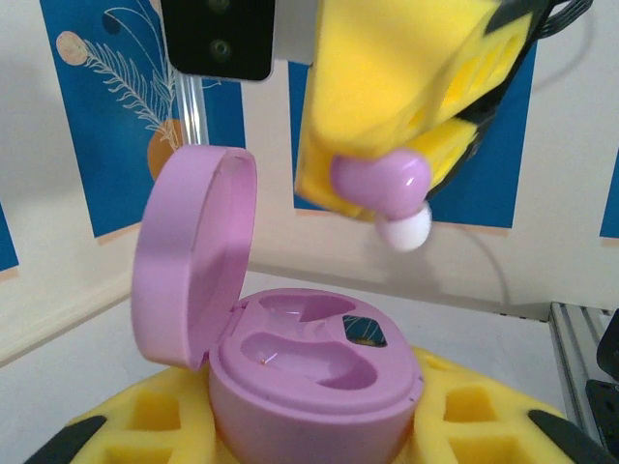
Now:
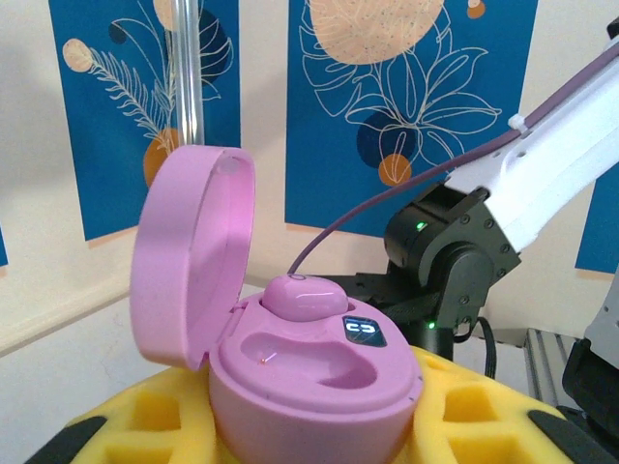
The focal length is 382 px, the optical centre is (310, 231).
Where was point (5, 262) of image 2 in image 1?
[16, 263]
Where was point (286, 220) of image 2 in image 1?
[296, 206]
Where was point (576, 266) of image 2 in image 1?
[601, 234]
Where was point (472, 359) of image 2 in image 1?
[494, 335]
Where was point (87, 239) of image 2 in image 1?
[96, 236]
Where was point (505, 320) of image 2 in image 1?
[526, 295]
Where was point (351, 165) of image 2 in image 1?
hidden
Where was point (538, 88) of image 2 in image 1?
[553, 48]
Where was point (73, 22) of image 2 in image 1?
[65, 14]
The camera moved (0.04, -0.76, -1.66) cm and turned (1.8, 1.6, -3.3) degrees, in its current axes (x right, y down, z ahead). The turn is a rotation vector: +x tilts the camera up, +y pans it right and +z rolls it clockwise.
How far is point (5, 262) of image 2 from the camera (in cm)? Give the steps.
Same point in image 1: (16, 263)
Lens distortion: small
With the camera's turn undone = (16, 263) rotated by (-1.8, -1.6, 3.3) degrees = (-4, 258)
Disparity in x = -4 - 5 = -9 px, too small to triangulate
Depth ≈ 56.2 cm
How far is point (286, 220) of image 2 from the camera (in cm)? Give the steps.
Same point in image 1: (296, 206)
Lens distortion: small
With the camera's turn undone = (296, 206) rotated by (-1.8, -1.6, 3.3) degrees = (286, 217)
Disparity in y = 217 - 220 = -3 px, too small to triangulate
Depth ≈ 83.2 cm
